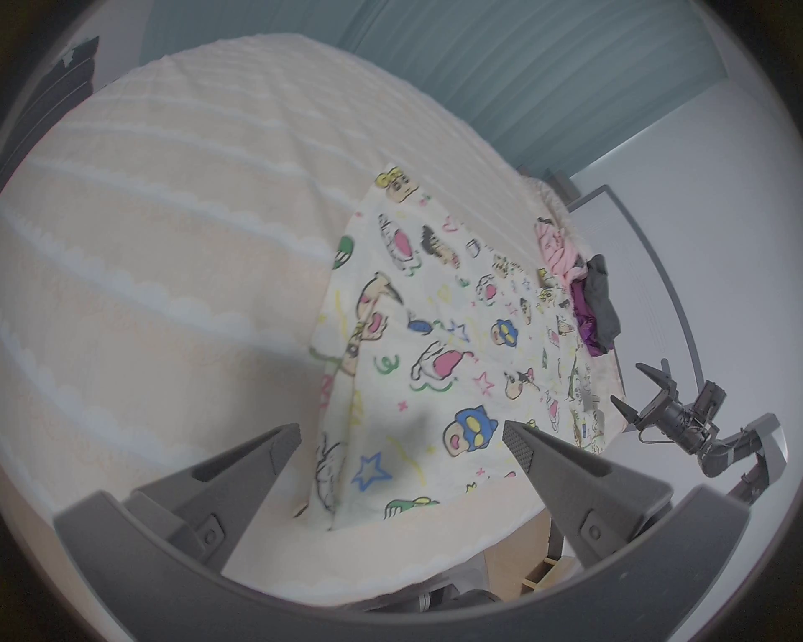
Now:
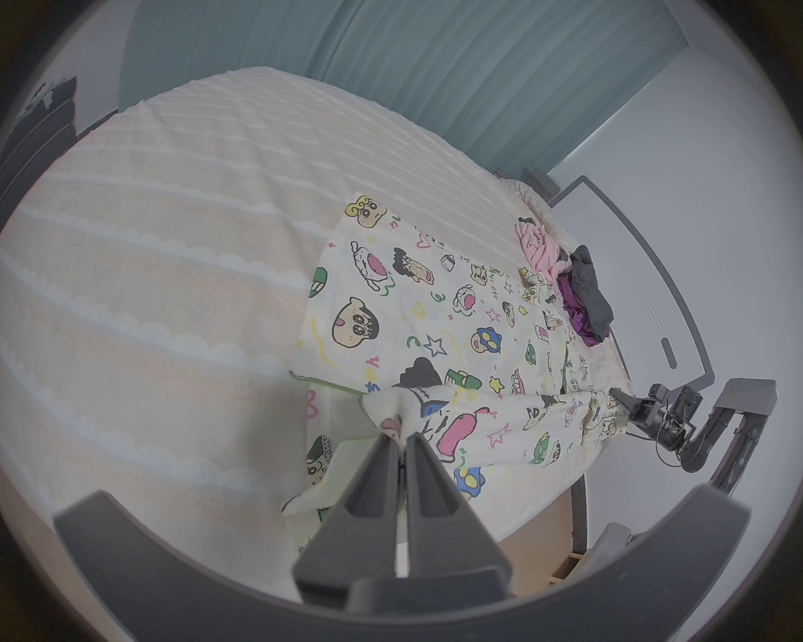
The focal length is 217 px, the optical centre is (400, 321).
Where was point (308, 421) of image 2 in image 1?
[321, 410]
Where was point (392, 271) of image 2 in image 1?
[419, 250]
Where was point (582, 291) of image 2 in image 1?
[594, 299]
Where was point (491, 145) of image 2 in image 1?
[517, 141]
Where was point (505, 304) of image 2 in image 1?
[522, 300]
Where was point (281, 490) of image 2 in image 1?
[287, 483]
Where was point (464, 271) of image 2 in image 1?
[487, 260]
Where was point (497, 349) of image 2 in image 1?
[514, 343]
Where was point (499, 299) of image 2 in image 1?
[518, 294]
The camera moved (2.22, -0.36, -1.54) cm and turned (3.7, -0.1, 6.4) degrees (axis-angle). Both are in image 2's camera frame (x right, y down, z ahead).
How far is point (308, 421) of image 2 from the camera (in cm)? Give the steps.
Match in image 1: (321, 410)
Lens distortion: too large to triangulate
Depth by eye ≈ 13.3 cm
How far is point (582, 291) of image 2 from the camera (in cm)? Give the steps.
Match in image 1: (594, 299)
Lens distortion: too large to triangulate
Depth by eye ≈ 52.0 cm
